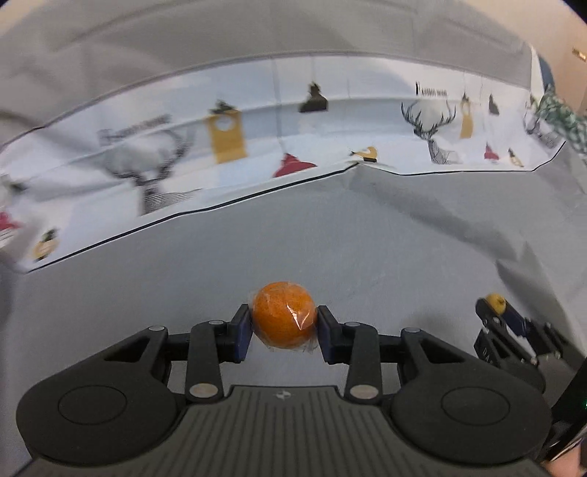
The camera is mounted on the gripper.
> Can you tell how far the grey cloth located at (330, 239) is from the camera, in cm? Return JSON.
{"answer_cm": 39.1}
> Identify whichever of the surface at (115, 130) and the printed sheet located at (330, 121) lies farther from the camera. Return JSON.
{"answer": "printed sheet located at (330, 121)"}
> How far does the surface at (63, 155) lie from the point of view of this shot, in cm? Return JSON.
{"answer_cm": 34.5}
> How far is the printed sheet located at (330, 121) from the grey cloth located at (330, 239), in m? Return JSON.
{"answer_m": 0.257}
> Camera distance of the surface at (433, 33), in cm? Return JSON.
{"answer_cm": 41.5}
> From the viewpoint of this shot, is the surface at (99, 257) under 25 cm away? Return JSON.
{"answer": false}
